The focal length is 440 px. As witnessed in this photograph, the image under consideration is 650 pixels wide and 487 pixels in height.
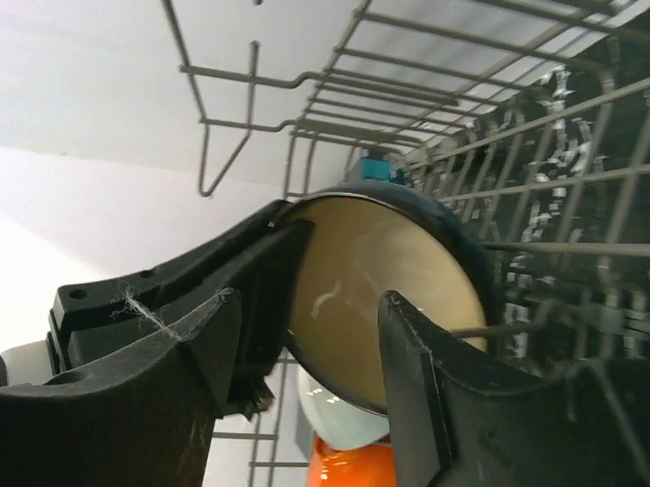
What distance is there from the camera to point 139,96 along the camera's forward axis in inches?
21.07

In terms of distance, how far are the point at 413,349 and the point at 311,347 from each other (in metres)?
0.16

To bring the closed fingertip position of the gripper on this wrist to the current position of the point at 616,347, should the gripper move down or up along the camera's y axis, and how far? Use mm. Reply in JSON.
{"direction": "down", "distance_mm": 36}

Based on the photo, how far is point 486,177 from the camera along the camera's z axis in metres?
0.36

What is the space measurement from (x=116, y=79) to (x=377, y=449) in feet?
1.53

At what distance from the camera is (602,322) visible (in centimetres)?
23.8

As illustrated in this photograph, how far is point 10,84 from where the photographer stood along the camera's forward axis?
532 mm

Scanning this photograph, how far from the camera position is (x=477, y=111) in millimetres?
385

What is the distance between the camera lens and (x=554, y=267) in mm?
279

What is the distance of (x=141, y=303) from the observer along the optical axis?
0.679ft

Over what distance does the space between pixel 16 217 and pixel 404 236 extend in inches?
31.37

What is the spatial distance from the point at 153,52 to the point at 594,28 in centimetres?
37.6

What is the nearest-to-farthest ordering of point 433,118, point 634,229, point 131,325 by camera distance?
point 131,325, point 634,229, point 433,118

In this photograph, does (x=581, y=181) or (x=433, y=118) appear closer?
(x=581, y=181)

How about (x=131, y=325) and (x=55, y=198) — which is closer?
(x=131, y=325)

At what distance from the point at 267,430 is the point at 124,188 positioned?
518 mm

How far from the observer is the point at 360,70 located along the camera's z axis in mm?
394

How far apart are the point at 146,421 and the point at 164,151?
71.3cm

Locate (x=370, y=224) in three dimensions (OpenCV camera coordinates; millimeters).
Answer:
(21, -9, 209)

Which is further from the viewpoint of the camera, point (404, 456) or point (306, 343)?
point (306, 343)

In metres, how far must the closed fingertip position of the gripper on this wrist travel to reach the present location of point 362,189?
0.06

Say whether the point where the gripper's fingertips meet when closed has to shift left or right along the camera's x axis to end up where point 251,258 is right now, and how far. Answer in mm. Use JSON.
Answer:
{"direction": "left", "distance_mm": 29}

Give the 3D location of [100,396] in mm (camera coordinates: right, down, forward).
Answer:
(-30, 20, 58)

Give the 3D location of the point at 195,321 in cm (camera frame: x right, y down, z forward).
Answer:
(-3.2, 1.9, 11.0)

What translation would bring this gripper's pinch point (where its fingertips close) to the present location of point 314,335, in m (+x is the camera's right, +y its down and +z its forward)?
(0.000, 0.033, 0.098)

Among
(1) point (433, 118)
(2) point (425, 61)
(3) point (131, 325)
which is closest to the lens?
(3) point (131, 325)

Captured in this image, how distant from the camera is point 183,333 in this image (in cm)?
10.1
